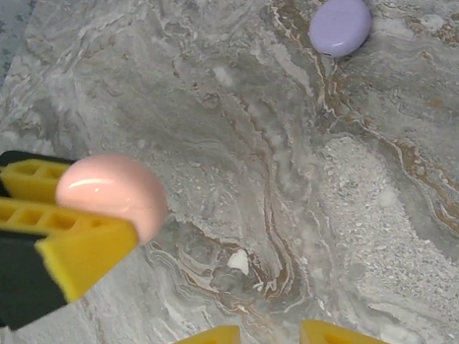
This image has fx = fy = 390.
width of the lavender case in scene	0.05 m
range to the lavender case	0.30 m
